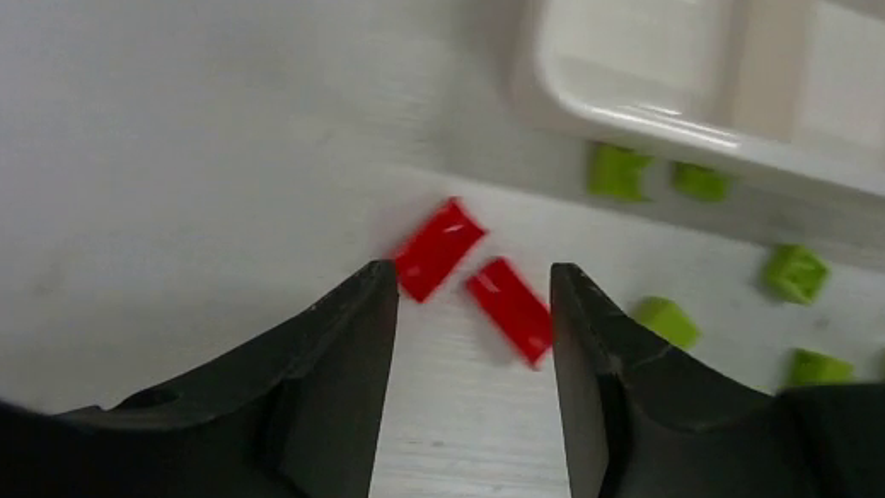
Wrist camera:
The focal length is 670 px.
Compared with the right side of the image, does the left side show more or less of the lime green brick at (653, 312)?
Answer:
less
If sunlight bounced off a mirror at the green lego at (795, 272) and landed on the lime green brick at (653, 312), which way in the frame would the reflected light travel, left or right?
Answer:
left
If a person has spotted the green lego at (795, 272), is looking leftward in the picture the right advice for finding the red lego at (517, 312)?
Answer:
yes
